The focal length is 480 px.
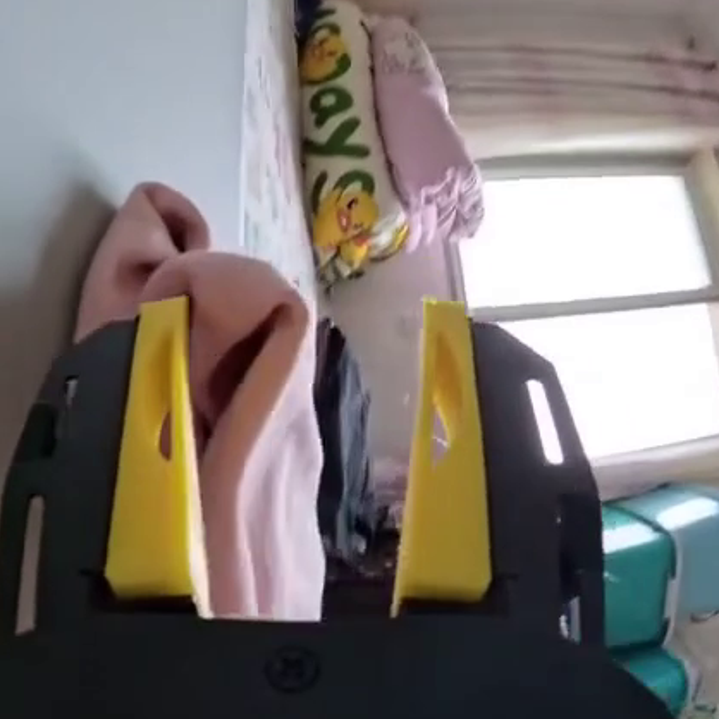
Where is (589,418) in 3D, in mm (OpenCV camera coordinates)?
(862, 239, 1724)

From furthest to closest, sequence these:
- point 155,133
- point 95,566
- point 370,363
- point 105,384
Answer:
point 370,363, point 155,133, point 105,384, point 95,566

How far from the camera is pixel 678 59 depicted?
1654mm

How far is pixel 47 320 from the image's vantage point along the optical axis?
0.15 m

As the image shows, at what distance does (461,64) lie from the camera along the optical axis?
1.64 meters

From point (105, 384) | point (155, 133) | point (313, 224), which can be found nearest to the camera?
point (105, 384)

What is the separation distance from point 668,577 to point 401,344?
104.1cm

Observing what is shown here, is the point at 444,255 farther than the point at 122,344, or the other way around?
the point at 444,255

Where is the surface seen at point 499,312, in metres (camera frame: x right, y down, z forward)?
(0.537, -0.170, 1.804)

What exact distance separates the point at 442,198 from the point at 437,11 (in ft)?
4.02

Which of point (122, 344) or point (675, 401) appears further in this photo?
point (675, 401)

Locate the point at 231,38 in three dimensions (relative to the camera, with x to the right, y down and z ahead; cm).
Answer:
(-13.3, -34.3, 43.1)

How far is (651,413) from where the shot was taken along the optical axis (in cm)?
171.4

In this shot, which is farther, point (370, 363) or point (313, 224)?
point (370, 363)

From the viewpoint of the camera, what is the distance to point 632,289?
180.1 cm

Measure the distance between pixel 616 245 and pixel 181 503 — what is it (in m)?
2.13

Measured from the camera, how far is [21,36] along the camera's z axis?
119mm

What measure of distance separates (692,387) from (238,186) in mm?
1976

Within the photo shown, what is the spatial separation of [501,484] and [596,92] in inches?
82.58

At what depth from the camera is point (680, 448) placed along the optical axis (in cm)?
144.8

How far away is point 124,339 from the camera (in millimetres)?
96

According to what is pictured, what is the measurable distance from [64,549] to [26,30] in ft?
0.58

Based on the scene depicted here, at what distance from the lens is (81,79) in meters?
0.17
